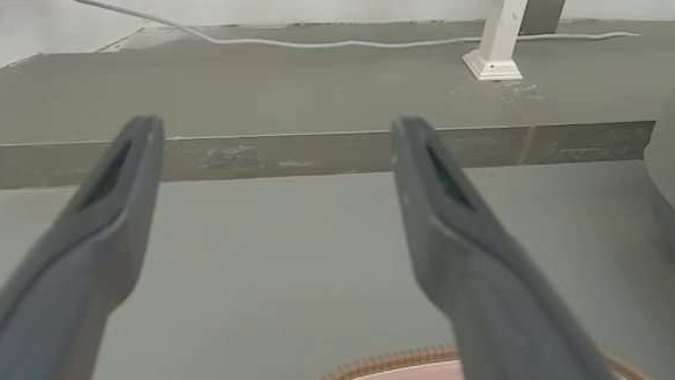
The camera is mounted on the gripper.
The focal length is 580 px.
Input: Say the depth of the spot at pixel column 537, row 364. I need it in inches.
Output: 2.9 in.
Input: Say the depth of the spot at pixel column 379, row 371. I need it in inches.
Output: 18.5 in.
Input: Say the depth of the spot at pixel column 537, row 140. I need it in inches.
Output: 33.8 in.
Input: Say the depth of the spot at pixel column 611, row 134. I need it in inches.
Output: 34.6 in.
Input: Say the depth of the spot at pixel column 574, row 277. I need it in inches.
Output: 29.2 in.
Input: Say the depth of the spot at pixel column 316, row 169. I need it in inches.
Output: 32.2 in.
